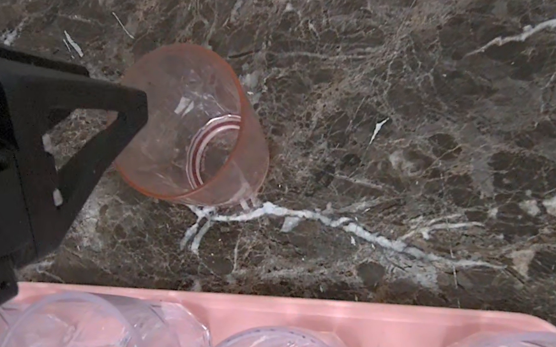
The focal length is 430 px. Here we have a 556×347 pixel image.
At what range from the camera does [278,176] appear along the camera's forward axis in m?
0.281

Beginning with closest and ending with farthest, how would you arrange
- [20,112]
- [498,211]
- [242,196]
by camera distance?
[20,112], [498,211], [242,196]

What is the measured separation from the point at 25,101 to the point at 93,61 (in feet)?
0.689

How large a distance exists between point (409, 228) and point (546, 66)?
119mm

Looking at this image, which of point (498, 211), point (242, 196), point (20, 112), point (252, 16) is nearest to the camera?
point (20, 112)

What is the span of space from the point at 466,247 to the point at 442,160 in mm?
51

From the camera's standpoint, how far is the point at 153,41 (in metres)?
0.328

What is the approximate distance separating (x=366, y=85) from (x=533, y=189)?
0.379 ft

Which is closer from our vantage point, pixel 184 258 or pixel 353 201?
pixel 353 201

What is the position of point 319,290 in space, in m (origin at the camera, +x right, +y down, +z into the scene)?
(0.026, 0.068, 0.257)

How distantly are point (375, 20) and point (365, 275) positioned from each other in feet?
0.501

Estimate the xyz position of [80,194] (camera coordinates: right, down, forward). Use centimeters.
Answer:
(-8.0, 0.9, 18.0)

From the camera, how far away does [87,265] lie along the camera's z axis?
302 mm

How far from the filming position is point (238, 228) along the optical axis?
28.0 centimetres

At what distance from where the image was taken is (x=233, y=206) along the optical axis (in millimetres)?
284

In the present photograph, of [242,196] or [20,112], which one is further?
[242,196]

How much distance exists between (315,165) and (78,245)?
0.577 feet

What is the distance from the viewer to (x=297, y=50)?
11.71 inches

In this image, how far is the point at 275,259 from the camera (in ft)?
0.883

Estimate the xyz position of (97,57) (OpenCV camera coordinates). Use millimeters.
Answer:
(-132, -77, 338)

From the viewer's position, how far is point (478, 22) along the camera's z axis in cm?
27.0

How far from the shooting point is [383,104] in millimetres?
274
